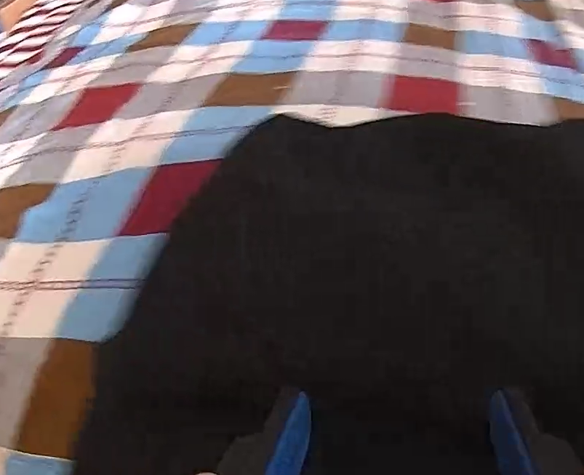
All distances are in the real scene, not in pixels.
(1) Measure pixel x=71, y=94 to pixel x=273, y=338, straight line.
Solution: around 0.392 m
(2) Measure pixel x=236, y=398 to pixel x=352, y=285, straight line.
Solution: around 0.064 m
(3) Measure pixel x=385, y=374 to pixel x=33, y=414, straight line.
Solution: around 0.181 m
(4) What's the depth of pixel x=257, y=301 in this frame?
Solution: around 0.182 m
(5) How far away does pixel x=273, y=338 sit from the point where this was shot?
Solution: around 0.169 m
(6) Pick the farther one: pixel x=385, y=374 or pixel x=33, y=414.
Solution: pixel x=33, y=414
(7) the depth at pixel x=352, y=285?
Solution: around 0.179 m
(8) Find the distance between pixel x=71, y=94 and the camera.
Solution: around 0.420 m
